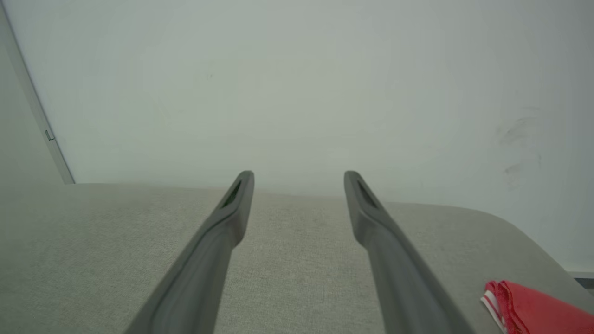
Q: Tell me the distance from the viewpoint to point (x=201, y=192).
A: 0.517 meters
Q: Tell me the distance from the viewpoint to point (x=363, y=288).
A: 0.259 meters
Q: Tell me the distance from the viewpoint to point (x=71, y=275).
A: 0.282 meters
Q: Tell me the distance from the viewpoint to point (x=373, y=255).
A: 0.076 meters
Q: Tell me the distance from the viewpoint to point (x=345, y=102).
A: 0.546 meters
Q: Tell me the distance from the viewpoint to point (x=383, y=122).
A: 0.546 meters
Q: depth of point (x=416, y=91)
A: 0.507 meters
